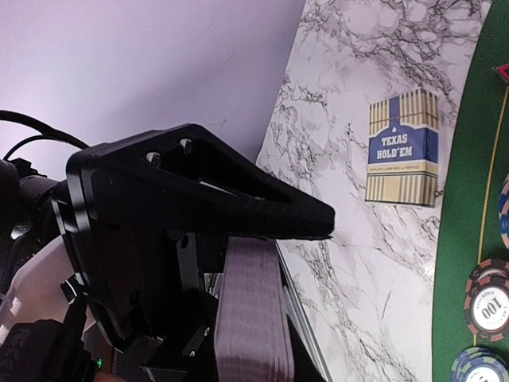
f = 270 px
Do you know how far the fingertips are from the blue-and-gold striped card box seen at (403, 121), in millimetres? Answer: Close to 187 millimetres.
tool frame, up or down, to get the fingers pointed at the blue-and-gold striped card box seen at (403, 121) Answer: It's up in the gripper's frame.
